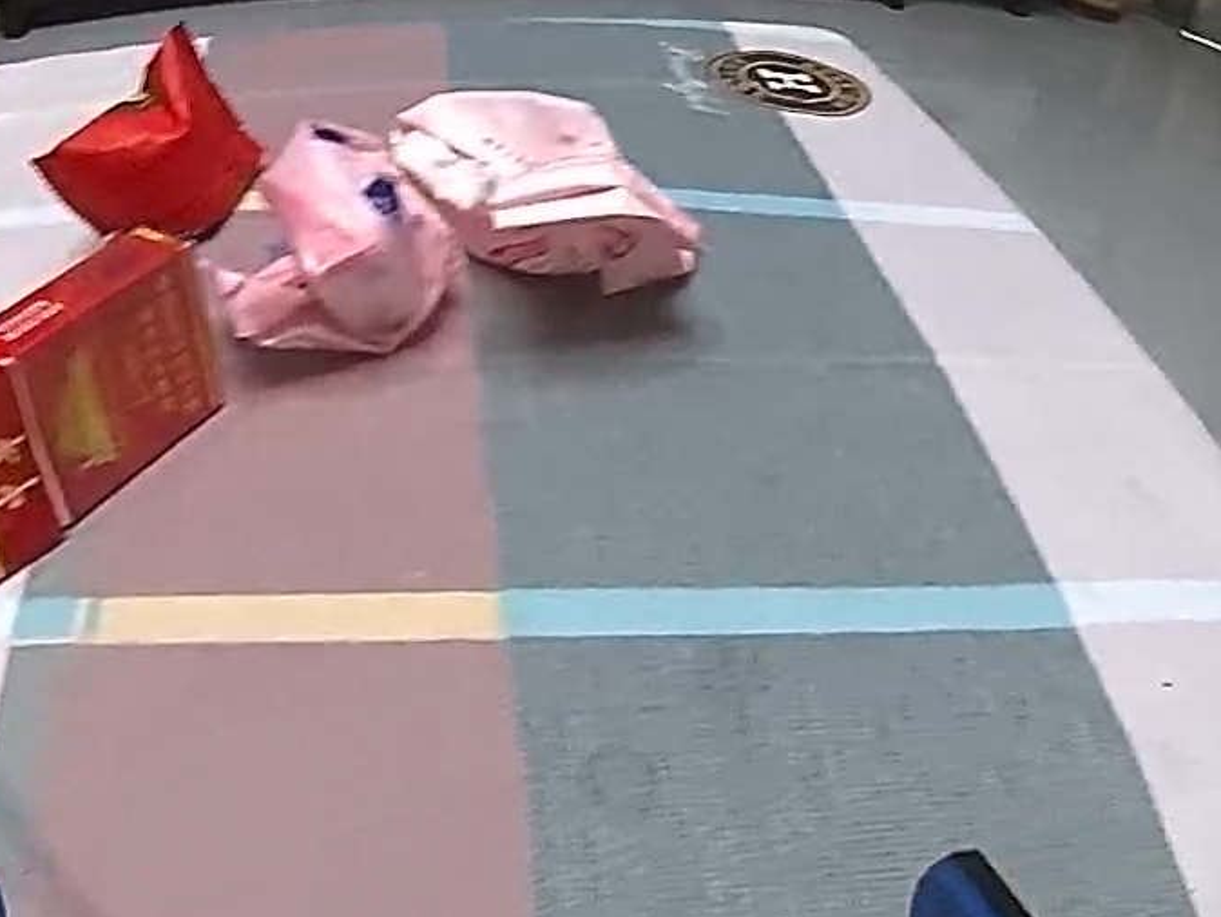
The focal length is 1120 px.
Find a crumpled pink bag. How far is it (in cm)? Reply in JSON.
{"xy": [337, 256], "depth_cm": 30.3}
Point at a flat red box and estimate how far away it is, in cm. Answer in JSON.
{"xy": [62, 403], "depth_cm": 27.0}
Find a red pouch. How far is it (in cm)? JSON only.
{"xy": [147, 138], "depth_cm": 36.1}
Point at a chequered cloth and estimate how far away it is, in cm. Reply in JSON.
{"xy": [316, 801], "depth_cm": 23.4}
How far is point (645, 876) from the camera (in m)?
0.222
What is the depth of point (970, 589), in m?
0.277
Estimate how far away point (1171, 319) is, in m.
1.132
